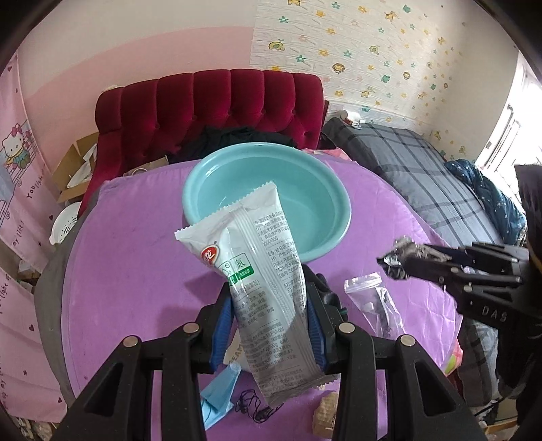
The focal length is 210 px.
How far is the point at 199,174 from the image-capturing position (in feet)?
1.10

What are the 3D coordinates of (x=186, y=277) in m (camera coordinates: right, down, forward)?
(-0.130, 0.070, 0.316)

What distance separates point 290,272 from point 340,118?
1453mm

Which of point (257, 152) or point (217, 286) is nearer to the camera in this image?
point (217, 286)

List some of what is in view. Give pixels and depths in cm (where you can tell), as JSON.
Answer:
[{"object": "blue face mask", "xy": [217, 397], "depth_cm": 20.1}, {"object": "clear zip bag", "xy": [376, 302]}, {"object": "black cord", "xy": [251, 407]}, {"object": "teal basin", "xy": [302, 206], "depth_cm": 42.9}, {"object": "white snack packet", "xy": [261, 268], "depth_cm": 11.2}, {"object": "purple table", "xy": [136, 271], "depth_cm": 30.2}]

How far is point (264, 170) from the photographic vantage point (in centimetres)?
42.1

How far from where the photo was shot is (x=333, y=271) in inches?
14.03

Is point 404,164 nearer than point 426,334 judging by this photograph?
No

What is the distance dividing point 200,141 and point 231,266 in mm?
840

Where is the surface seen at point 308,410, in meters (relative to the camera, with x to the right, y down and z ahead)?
(0.060, 0.253, 0.219)

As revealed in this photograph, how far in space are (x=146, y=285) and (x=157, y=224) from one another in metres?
0.12

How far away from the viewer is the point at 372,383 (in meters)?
0.05

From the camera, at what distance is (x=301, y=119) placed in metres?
1.04

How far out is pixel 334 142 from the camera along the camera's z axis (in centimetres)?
122.8

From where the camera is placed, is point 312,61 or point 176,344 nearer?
point 176,344

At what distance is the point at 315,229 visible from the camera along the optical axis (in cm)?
38.4

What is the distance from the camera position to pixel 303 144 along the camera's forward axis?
3.722 ft

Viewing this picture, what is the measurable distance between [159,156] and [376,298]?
1.08 m
